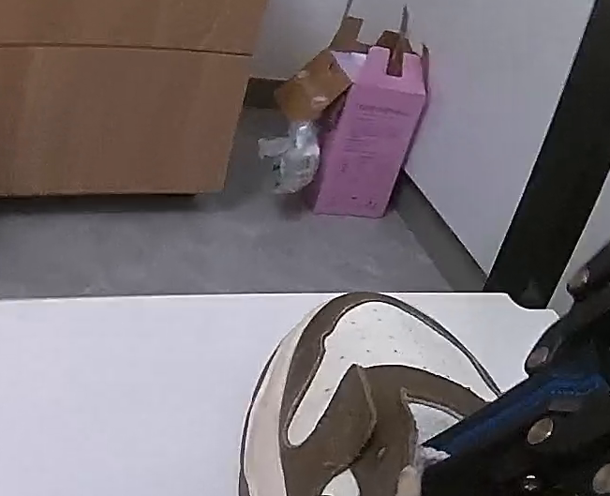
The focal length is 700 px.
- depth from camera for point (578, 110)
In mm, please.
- 351 mm
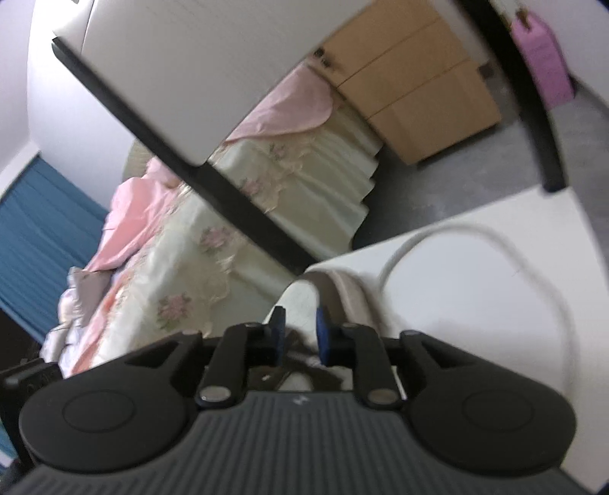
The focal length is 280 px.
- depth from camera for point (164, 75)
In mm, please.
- 213 mm
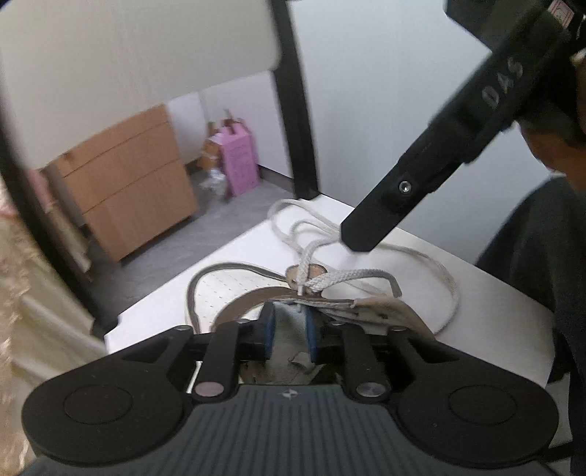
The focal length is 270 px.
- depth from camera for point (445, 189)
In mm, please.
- 555 mm
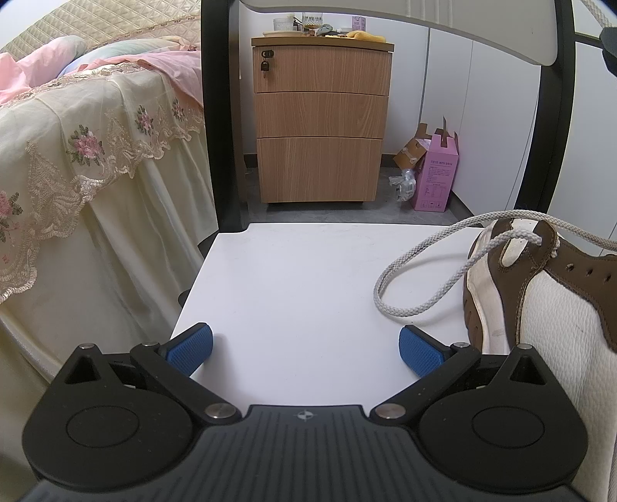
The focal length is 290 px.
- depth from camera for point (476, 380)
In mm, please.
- 78 mm
